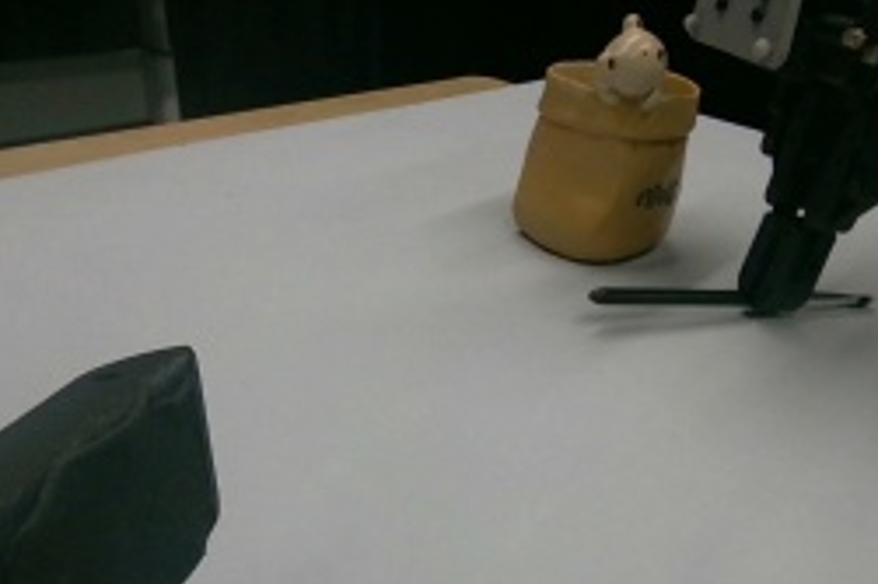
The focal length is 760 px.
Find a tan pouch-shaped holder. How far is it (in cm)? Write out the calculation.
Location: (606, 152)
Opposite edges: (580, 260), (619, 104)
Size in the image = sqrt((619 - 580)^2 + (260 - 104)^2) = 161 px
Physical size ≈ 7.1 cm
Depth = focal length * physical size / size in the image = 760 * 7.1 / 161 = 33.5 cm
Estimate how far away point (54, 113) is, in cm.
165.0
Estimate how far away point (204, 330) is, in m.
0.28
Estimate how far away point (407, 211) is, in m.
0.40
